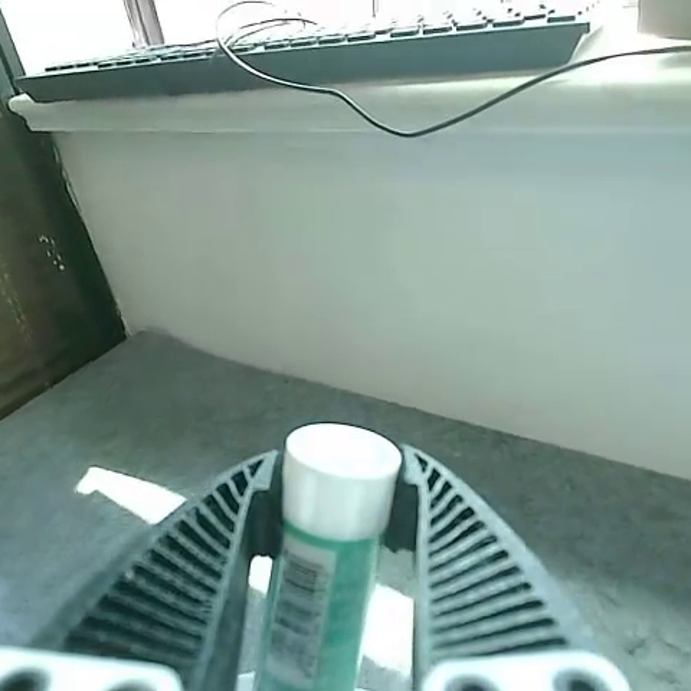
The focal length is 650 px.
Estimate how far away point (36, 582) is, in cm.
46.7
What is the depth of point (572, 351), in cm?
44.8
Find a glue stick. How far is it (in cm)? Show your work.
Position in the image: (340, 468)
Endpoints: (280, 555), (376, 567)
Size in the image = sqrt((376 - 280)^2 + (567 - 555)^2) = 97 px
Real size: about 1.8 cm
Depth = focal length * real size / size in the image = 650 * 1.8 / 97 = 12.1 cm
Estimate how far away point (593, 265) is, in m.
0.406
